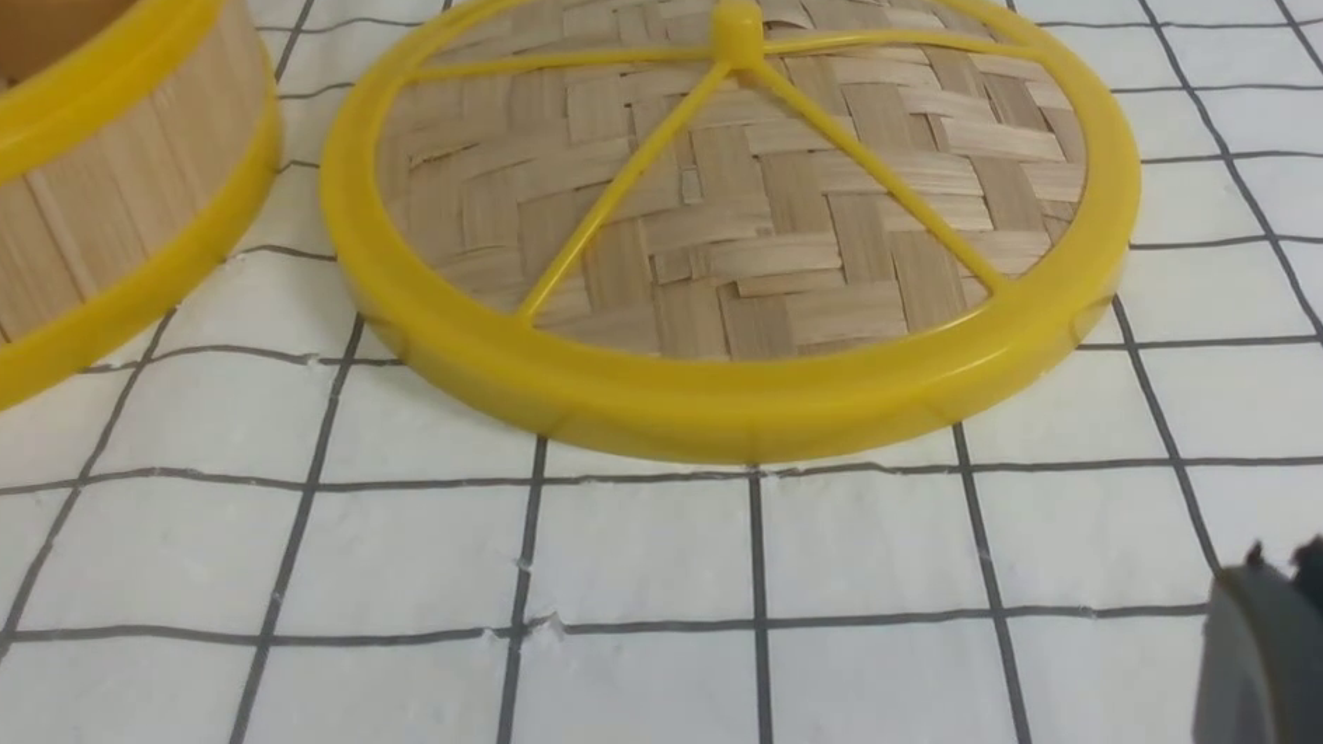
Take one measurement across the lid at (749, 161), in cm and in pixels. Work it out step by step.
True span ≈ 19.1 cm
Endpoints: (377, 161), (1086, 161)
Apparent span = 1086 - 377 = 709 px
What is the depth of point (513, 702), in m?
0.244
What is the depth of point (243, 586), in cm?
26.3
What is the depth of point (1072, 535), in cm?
27.6
